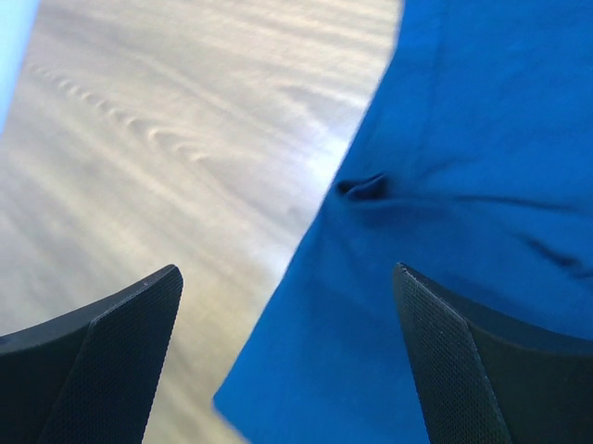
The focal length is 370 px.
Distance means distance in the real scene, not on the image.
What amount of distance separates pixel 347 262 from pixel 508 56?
0.141 meters

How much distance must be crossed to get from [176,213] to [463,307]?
255 millimetres

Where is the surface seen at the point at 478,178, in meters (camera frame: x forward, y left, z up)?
(0.183, -0.091, 0.023)

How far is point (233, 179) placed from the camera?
0.277 meters

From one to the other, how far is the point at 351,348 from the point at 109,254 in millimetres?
248

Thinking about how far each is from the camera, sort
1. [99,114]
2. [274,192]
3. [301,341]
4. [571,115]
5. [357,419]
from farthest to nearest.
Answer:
1. [99,114]
2. [274,192]
3. [301,341]
4. [357,419]
5. [571,115]

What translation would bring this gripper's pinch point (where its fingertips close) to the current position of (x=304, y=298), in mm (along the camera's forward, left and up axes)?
(87, -10, -29)

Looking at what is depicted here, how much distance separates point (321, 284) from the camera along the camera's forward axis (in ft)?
0.760

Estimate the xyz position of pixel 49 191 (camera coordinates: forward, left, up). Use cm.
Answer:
(39.1, 27.1, 3.5)

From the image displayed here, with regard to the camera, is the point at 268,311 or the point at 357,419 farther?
the point at 268,311

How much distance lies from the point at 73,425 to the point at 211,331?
8.23 inches

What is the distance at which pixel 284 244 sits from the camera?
0.836ft

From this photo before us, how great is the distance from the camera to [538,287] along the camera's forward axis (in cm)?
17.0

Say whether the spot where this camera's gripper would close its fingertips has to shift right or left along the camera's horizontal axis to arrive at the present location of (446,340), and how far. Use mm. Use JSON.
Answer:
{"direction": "right", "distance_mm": 44}

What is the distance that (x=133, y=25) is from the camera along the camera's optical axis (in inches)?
13.14

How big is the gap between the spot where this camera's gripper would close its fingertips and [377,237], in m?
0.085

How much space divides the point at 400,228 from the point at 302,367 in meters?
0.107

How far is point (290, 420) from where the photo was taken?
0.228 metres

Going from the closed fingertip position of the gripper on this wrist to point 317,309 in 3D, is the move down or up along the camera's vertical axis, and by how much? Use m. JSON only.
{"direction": "down", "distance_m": 0.035}

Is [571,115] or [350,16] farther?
[350,16]

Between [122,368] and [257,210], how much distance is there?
0.174 meters

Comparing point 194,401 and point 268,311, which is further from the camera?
point 194,401

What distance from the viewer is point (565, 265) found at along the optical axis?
0.163m

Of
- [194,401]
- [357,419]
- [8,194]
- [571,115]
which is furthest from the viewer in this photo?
[8,194]

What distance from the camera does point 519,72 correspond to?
18.5cm

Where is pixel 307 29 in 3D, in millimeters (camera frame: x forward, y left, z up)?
(250, -6, 135)

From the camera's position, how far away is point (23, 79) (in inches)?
16.60
